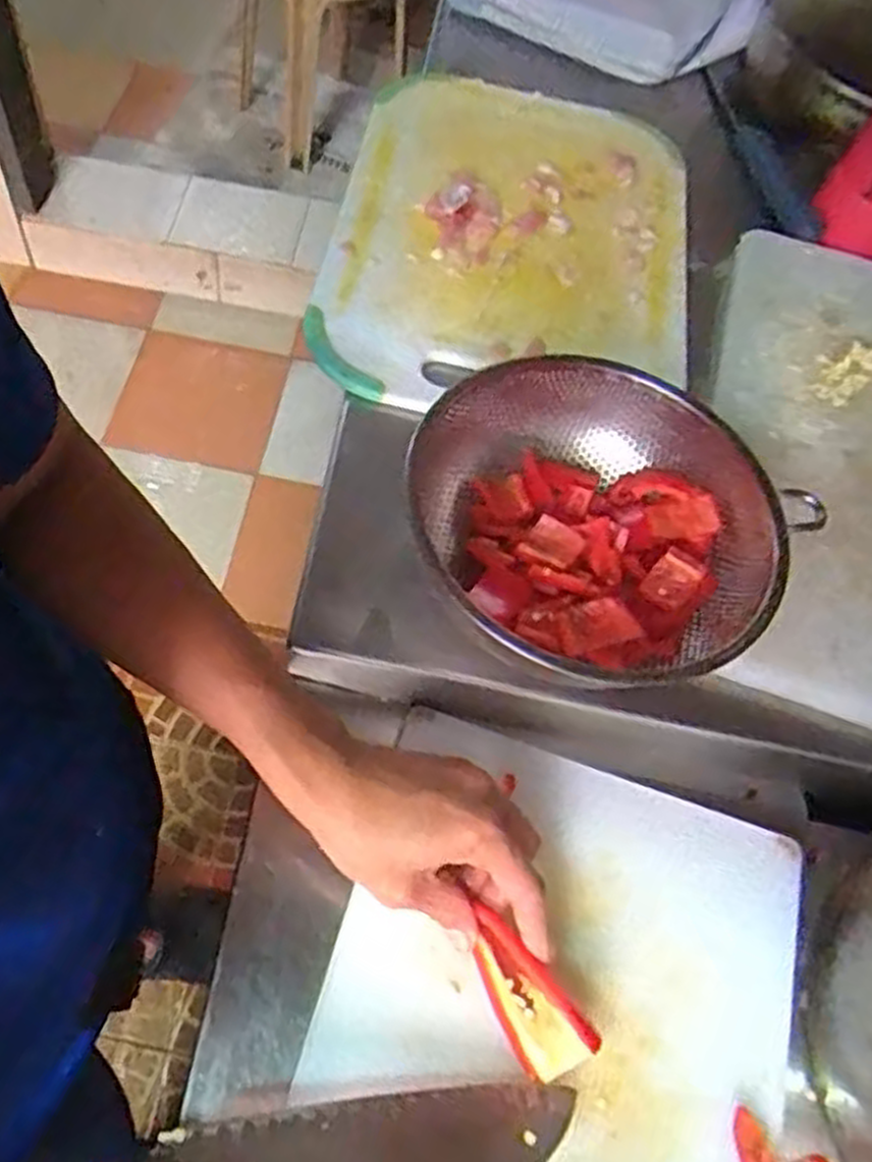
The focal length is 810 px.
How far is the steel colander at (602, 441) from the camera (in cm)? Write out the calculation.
Edge pixels: (409, 516), (826, 516)
Physical span ~ 22.3 cm
Span in pixels = 826 - 409 = 417 px
Distance = focal length * physical span / span in pixels = 810 * 22.3 / 417 = 43.3 cm
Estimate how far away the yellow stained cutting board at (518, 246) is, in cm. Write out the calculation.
Edge pixels: (305, 307), (686, 307)
Physical span ~ 27.3 cm
Span in pixels = 686 - 305 = 381 px
Distance = focal length * physical span / span in pixels = 810 * 27.3 / 381 = 58.0 cm
